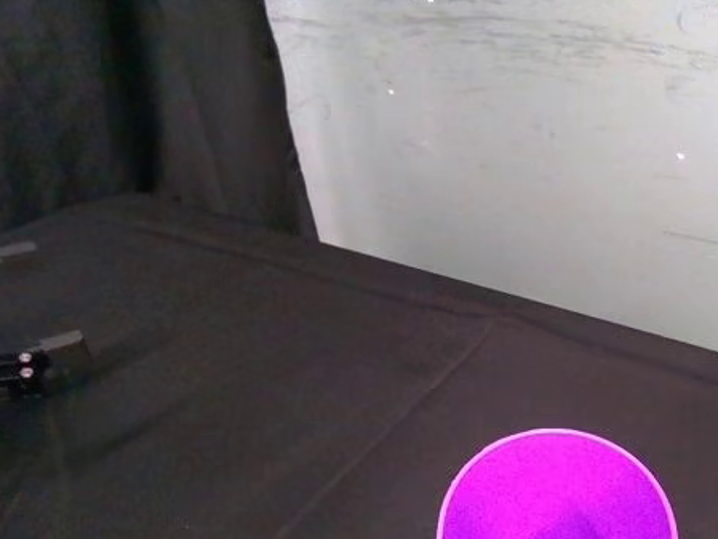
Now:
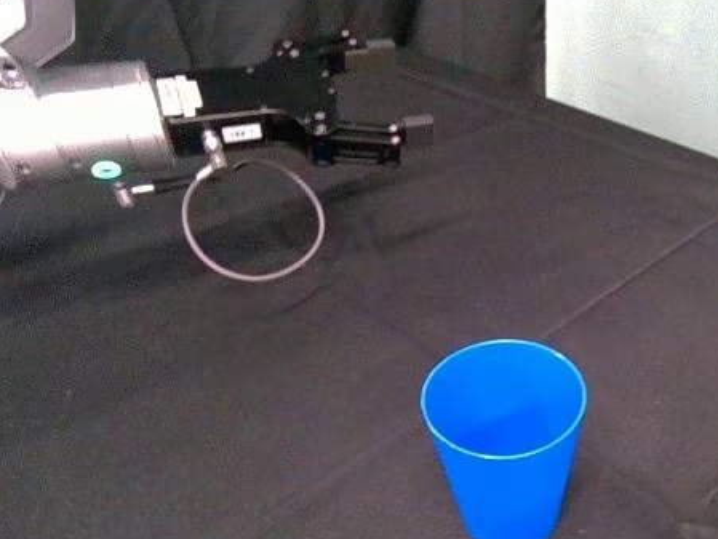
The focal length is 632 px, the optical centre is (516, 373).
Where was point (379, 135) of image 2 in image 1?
[9, 369]
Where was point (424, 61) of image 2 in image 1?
[164, 207]
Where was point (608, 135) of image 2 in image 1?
[355, 272]
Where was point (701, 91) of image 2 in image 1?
[468, 196]
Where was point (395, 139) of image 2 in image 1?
[27, 371]
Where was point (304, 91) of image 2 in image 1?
out of view
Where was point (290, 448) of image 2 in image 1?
out of view
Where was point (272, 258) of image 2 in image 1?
out of view
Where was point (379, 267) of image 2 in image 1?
[69, 495]
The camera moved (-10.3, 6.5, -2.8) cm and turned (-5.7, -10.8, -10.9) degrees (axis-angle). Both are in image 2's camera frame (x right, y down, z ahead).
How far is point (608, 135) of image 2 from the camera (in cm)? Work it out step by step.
In image 1: (355, 272)
Lens distortion: small
With the camera's turn undone = (355, 272) rotated by (5.7, 10.8, 10.9) degrees = (502, 193)
Disparity in x = 502 - 608 = -106 px
Pixels from centre = 502 - 516 = -14 px
Depth = (focal length × move right - pixels from centre × move ahead) / disparity = (632 × (-10.3) - (-14) × (-2.8)) / (-106) = (-6509.6 - 39.2) / (-106) = -6548.8 / (-106) = 61.8 cm
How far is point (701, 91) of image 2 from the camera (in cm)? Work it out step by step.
In image 1: (468, 196)
Lens distortion: small
With the camera's turn undone = (468, 196) rotated by (5.7, 10.8, 10.9) degrees = (629, 130)
Disparity in x = 629 - 701 = -72 px
Pixels from centre = 629 - 516 = 113 px
Depth = (focal length × move right - pixels from centre × move ahead) / disparity = (632 × (-10.3) - 113 × (-2.8)) / (-72) = (-6509.6 - (-316.4)) / (-72) = -6193.2 / (-72) = 86.0 cm
